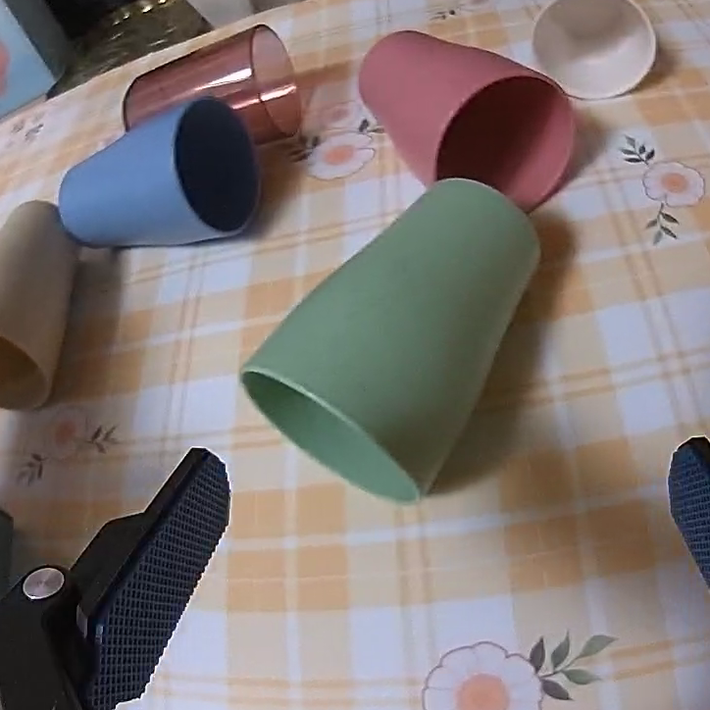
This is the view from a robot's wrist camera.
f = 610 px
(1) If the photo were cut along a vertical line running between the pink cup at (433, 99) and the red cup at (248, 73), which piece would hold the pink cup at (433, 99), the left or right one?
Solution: right
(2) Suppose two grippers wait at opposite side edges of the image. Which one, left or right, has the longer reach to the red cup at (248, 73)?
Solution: right
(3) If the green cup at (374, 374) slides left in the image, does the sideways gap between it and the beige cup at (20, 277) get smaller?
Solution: yes
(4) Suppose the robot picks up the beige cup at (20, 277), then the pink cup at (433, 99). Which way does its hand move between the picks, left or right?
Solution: right
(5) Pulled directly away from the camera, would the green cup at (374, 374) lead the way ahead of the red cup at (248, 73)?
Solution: no
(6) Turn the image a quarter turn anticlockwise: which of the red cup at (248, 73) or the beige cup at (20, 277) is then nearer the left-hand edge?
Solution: the red cup
